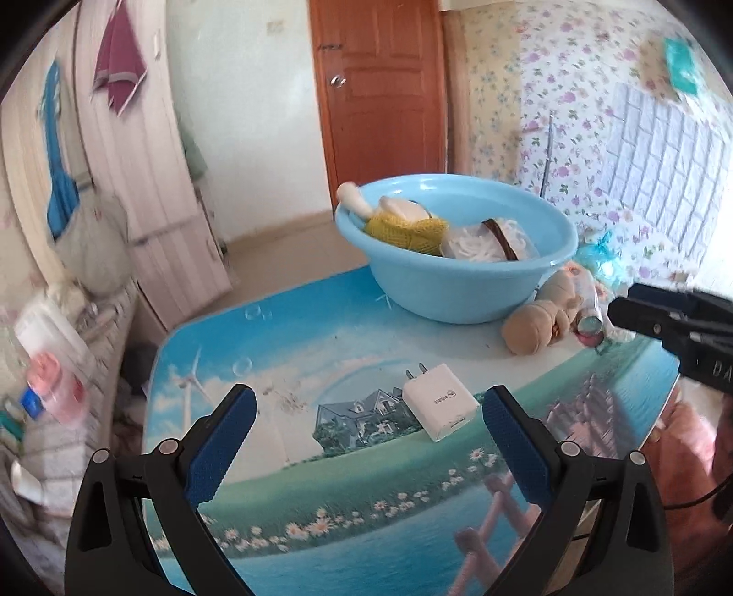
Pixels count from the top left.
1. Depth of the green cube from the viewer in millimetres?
not in view
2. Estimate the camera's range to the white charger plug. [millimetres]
178
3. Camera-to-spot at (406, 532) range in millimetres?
134
